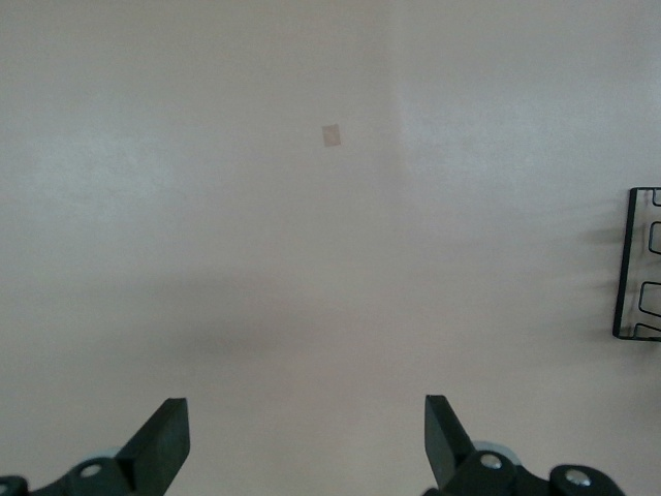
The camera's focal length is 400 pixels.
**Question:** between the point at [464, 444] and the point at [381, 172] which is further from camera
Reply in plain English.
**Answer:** Probably the point at [381, 172].

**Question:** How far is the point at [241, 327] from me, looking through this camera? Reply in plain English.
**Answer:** Estimated at 61.7 centimeters.

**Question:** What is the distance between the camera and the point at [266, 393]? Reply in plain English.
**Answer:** About 62.8 centimeters from the camera.

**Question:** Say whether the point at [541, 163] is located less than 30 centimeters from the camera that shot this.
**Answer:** Nope

